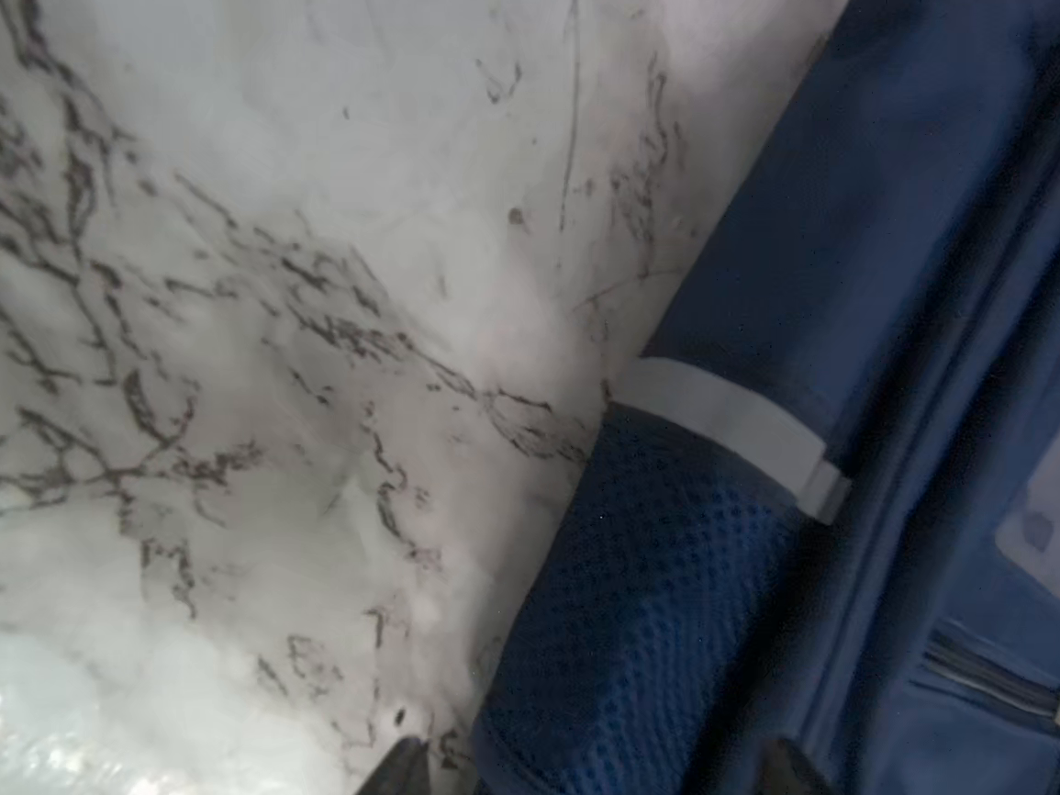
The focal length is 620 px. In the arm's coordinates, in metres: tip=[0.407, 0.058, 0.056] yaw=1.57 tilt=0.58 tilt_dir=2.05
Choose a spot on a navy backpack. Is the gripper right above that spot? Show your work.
Navy backpack: pixel (954, 512)
Where the gripper would land: (566, 747)
Gap right in the image ≈ 0.071 m
Gap up in the image ≈ 0.028 m
Image right, in the arm's axes = (cos(yaw), sin(yaw)) = (cos(1.57), sin(1.57)) = (0.001, 1.000)
Image up, in the arm's axes = (-sin(yaw), cos(yaw)) = (-1.000, 0.001)
Move = gap right × image right + gap up × image up = 0.071 × (0.001, 1.000) + 0.028 × (-1.000, 0.001) = (-0.028, 0.071) m
Goal = tip + move = (0.407, 0.058) + (-0.028, 0.071) = (0.379, 0.129) m
Length of the move = √((-0.028)² + 0.071²) = 0.076 m
Lined up (within 0.02 m)? 0.076 ≥ 0.02, so no
